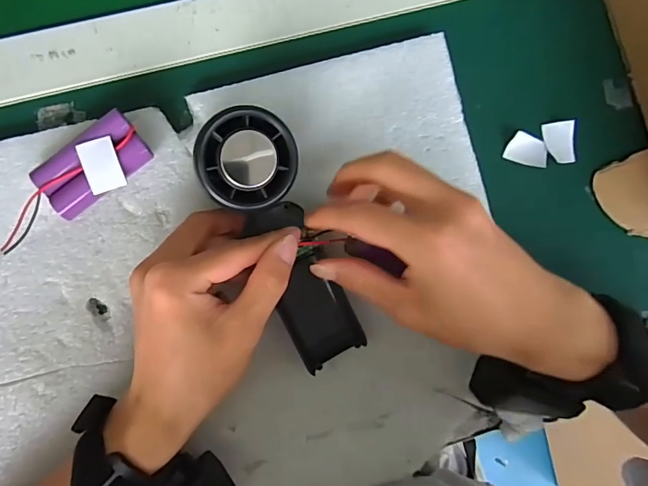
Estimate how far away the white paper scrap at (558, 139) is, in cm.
31.5
